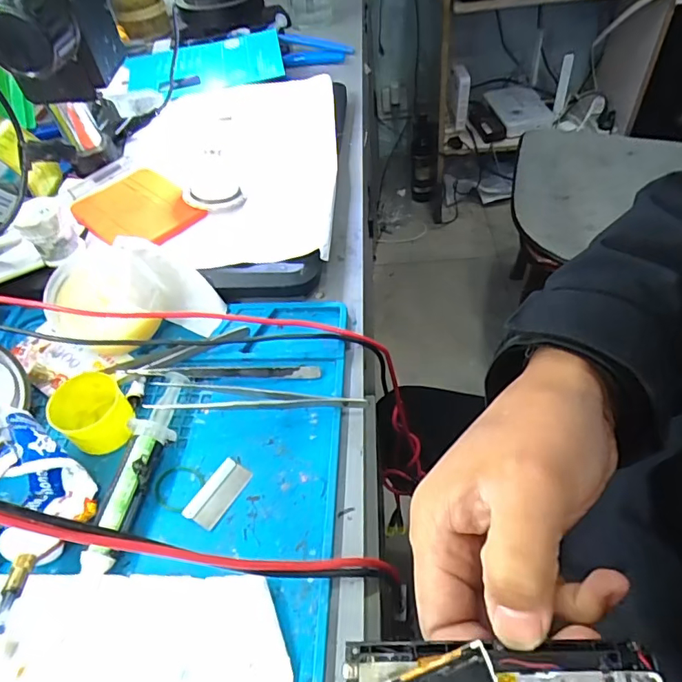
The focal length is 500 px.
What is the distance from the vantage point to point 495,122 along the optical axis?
145.9cm

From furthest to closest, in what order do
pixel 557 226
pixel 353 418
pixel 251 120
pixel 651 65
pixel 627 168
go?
pixel 651 65
pixel 627 168
pixel 557 226
pixel 251 120
pixel 353 418

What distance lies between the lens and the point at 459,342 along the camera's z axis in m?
1.322

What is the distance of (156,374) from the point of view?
32.6 cm

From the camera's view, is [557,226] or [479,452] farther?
[557,226]

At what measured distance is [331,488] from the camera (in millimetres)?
283

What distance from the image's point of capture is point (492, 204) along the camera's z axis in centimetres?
163.1

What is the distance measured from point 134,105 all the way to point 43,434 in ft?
1.184

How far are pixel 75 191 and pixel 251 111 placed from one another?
0.227m

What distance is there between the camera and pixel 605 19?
1559 mm

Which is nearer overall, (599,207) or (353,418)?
(353,418)

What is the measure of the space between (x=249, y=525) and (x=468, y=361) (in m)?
1.089

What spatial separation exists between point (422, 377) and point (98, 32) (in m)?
1.038

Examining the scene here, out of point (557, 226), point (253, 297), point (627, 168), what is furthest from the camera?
point (627, 168)

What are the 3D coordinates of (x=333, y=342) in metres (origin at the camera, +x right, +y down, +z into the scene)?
(-0.005, 0.001, 0.342)

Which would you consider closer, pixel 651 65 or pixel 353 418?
pixel 353 418

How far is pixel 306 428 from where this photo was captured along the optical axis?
30.8cm

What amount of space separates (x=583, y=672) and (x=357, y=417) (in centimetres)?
17.8

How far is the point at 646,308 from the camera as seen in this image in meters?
0.242

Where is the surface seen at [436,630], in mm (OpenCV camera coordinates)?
(35, 107, 184)

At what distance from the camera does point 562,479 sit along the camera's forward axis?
167mm

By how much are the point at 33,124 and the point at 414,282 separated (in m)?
1.071

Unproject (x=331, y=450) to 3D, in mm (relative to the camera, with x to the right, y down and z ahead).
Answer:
(-6, 65, 297)
